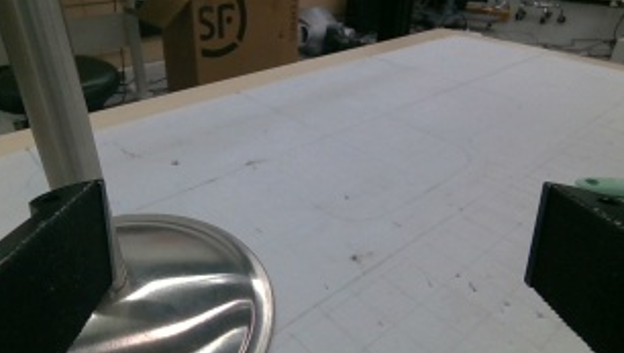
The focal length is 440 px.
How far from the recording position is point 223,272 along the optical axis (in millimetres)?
224

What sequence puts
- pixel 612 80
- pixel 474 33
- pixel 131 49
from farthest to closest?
pixel 131 49 → pixel 474 33 → pixel 612 80

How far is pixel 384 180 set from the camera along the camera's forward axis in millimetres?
313

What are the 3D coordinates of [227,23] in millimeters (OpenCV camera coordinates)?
(-291, -524, 1495)

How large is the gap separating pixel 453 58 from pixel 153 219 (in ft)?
1.533

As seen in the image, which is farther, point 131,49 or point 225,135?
point 131,49

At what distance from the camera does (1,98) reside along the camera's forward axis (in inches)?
38.57

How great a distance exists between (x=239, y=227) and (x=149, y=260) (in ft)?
0.181

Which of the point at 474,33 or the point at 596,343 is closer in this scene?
the point at 596,343

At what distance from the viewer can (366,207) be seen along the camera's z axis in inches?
11.20

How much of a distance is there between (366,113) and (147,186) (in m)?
0.213

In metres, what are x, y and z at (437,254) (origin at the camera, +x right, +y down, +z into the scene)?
(0.068, 0.043, 0.250)

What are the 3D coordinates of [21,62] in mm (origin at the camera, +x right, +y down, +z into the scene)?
(-95, -37, 137)

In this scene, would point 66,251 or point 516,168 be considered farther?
point 516,168

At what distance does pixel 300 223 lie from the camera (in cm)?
26.7

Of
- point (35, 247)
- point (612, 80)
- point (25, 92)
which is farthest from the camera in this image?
point (612, 80)

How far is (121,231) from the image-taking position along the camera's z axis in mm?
245

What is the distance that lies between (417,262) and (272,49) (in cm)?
153.2

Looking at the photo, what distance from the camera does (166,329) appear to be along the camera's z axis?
0.621 ft

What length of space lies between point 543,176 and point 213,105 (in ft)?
0.933

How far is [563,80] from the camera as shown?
51.8 centimetres

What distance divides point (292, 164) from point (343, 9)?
3047 mm

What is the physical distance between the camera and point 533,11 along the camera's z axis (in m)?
3.577
